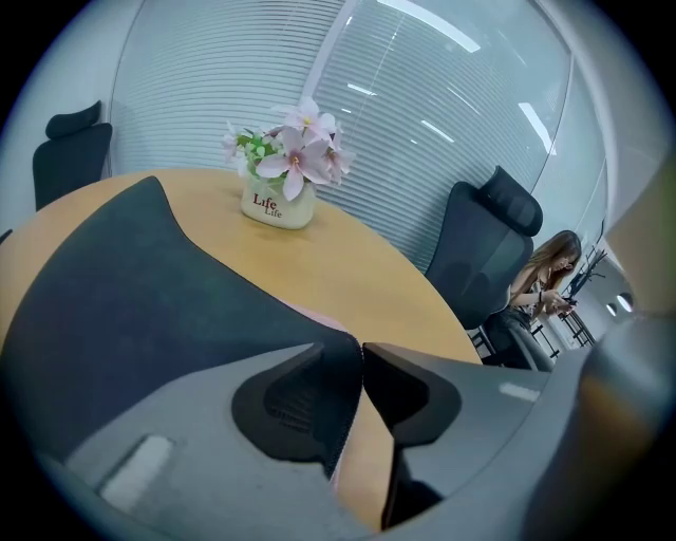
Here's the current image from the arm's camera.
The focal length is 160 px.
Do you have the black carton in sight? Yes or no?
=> no
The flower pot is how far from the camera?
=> approximately 21.1 centimeters
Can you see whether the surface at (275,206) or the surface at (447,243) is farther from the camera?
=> the surface at (447,243)
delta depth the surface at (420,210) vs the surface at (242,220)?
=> approximately 36.3 centimeters
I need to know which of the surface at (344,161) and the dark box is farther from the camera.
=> No dark box in view, so I can't say.
